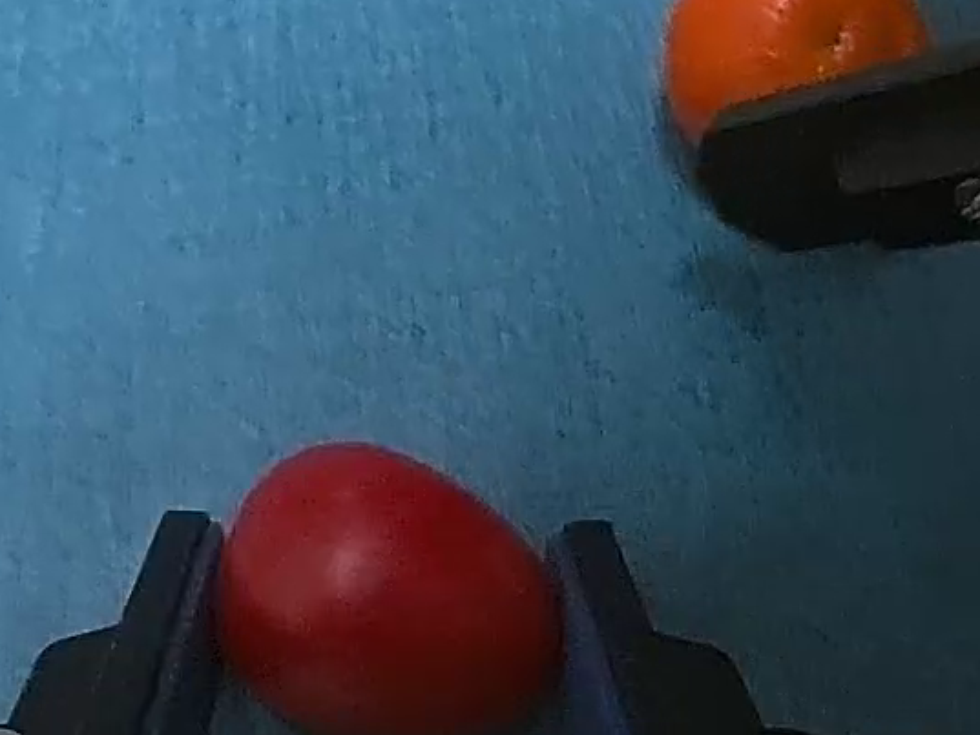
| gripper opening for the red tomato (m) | 0.035 |
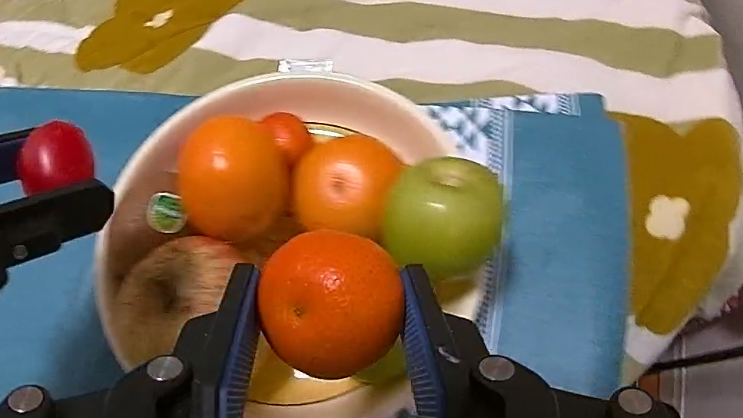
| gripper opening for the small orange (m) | 0.033 |
